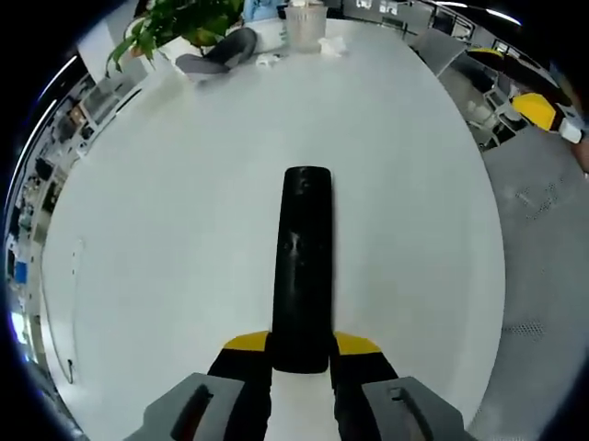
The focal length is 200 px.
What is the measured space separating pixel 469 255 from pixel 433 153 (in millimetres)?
120

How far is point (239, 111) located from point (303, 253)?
209 mm

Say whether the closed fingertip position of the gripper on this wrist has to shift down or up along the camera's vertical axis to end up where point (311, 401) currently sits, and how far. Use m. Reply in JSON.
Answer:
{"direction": "down", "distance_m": 0.074}

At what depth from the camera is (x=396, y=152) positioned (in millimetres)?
173

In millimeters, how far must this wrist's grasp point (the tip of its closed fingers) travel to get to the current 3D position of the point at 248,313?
40

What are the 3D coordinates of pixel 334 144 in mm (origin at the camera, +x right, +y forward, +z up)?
(29, 177, 91)

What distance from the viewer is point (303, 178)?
0.13 m

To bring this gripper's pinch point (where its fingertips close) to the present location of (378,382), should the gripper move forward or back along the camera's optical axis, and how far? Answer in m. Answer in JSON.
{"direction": "back", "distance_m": 0.071}

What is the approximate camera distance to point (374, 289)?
0.436 ft

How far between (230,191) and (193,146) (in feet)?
0.32

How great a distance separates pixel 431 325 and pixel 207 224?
20.6 cm

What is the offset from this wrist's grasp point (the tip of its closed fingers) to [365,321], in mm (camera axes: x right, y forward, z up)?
(46, 2, -11)

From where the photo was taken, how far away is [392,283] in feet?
0.44

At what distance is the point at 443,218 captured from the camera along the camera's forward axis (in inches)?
5.86

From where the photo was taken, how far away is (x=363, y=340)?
89 millimetres

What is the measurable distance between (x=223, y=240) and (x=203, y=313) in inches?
2.46

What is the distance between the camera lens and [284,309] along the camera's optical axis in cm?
11.1

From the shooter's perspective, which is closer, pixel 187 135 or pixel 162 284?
pixel 162 284

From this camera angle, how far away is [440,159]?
0.17m

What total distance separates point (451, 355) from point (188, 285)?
0.23 metres

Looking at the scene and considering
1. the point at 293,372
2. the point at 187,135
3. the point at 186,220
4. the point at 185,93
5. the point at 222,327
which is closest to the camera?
the point at 293,372

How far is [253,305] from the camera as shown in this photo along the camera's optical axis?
132 mm

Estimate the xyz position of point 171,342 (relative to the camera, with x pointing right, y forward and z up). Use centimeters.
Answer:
(-11.7, 12.1, -9.3)

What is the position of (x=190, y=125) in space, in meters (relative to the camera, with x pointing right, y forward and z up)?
(-0.161, 0.204, 0.154)

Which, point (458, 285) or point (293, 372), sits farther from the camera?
point (458, 285)

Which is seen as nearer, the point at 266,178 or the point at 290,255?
the point at 290,255

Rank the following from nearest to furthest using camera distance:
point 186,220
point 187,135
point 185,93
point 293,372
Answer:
point 293,372 < point 186,220 < point 187,135 < point 185,93
